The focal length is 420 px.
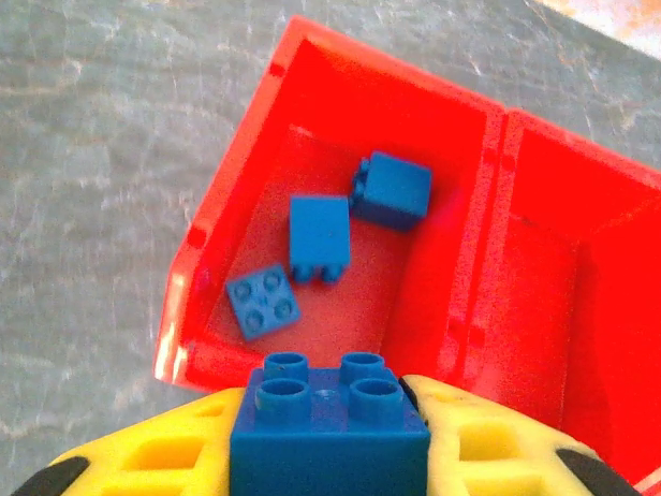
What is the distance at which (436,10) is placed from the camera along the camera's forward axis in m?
0.340

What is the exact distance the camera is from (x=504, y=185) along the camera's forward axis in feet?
0.668

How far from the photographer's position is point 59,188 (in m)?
0.237

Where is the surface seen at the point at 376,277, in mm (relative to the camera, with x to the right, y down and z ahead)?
(28, 18, 258)

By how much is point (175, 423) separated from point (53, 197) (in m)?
0.217

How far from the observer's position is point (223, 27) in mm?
293

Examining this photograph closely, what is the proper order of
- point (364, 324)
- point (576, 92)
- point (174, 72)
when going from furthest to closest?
1. point (576, 92)
2. point (174, 72)
3. point (364, 324)

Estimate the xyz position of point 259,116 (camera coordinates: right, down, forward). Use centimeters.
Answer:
(-3.2, -5.9, 18.8)

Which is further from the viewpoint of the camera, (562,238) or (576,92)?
(576,92)

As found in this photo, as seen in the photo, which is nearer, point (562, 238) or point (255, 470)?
point (255, 470)

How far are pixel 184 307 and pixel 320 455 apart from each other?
0.118 meters

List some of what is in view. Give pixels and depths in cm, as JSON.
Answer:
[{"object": "blue two-by-two brick", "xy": [331, 434], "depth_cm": 6.6}]

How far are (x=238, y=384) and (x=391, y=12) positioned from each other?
297 mm

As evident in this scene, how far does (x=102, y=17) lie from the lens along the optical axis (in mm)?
275

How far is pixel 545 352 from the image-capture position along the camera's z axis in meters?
0.267

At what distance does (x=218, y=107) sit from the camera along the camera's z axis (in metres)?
0.273

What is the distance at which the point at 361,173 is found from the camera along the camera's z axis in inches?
9.95

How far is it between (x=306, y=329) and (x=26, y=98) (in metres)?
0.216
